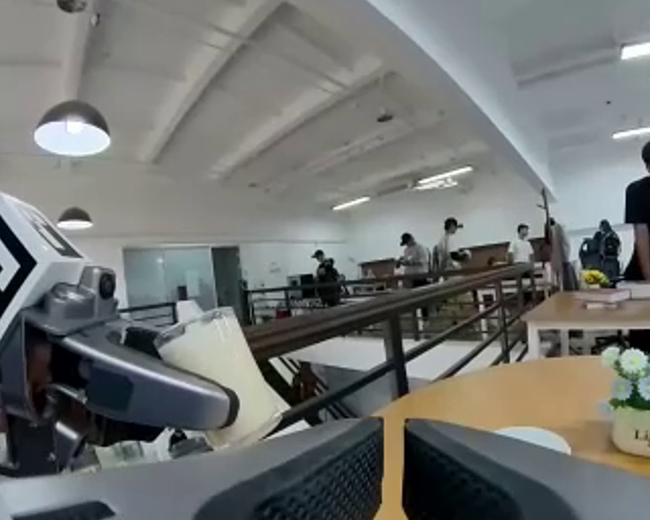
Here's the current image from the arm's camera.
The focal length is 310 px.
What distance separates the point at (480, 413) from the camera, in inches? 21.6 inches.
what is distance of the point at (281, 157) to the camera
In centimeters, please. 593.7 centimeters.
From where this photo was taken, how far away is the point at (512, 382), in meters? 0.650 meters.
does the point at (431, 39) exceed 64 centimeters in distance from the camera Yes.
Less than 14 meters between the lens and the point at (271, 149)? Yes.
